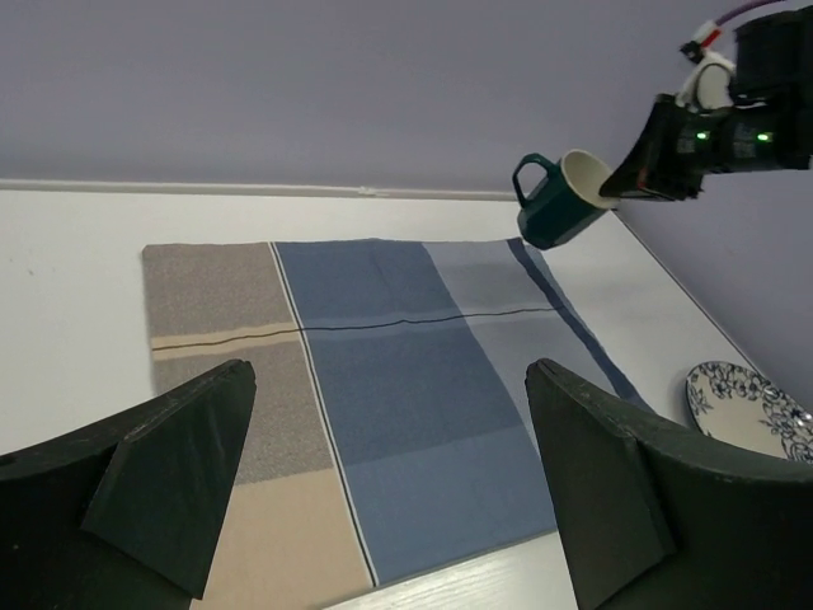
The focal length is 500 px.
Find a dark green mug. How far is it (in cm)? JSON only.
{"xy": [565, 203], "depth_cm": 56.3}
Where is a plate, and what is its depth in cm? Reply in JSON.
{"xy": [738, 407], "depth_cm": 66.2}
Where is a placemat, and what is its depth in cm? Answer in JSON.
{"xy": [390, 467], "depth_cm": 46.6}
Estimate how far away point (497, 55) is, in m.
0.684
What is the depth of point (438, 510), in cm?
45.2
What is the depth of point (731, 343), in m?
0.773
